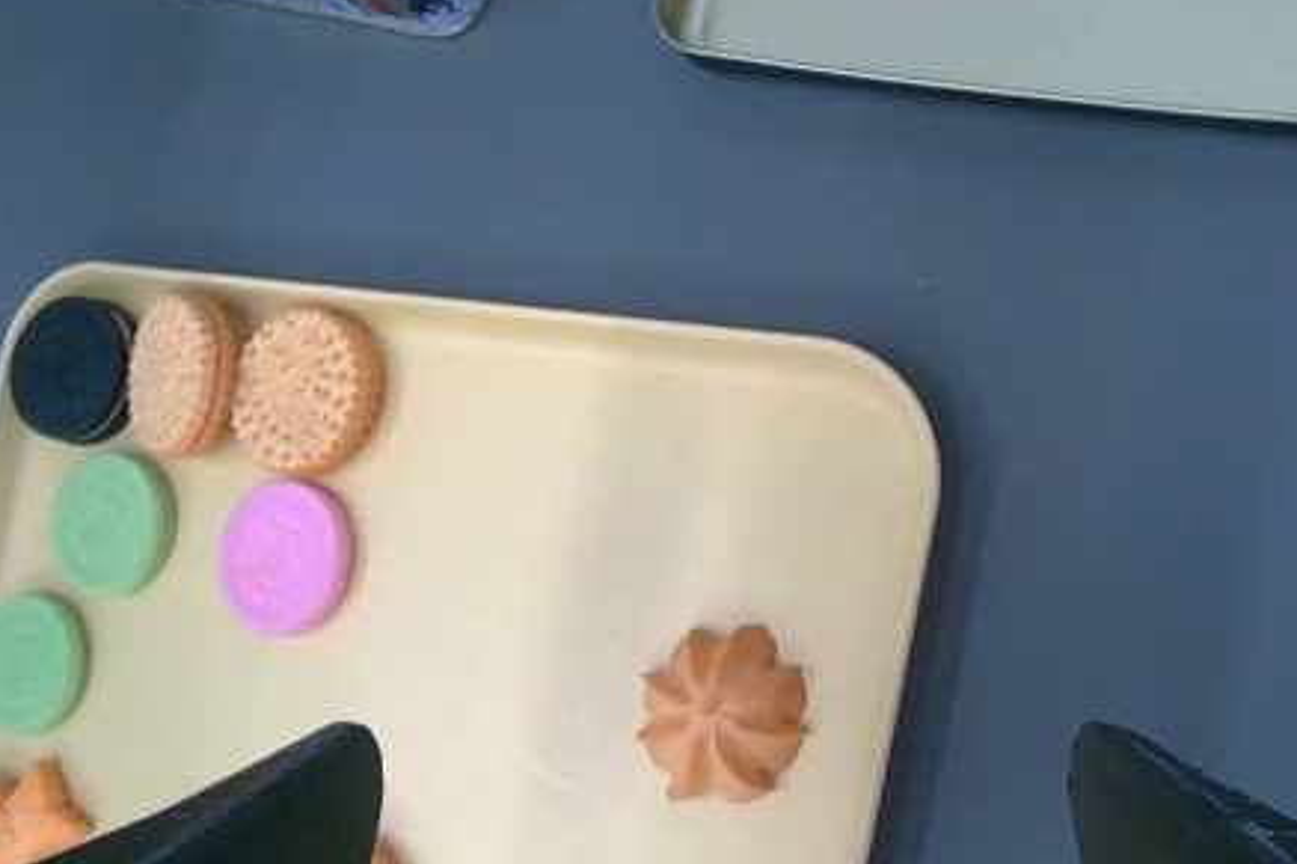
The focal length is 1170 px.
If someone slid the orange flower-shaped cookie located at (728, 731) over to the pink disc, would it travel up or down in the frame?
=> Up.
Is the width of the orange flower-shaped cookie under 6 centimeters? Yes or no?
=> Yes.
Using the orange flower-shaped cookie as the anchor, say whether the pink disc is right or left of it in the image.
=> Left.
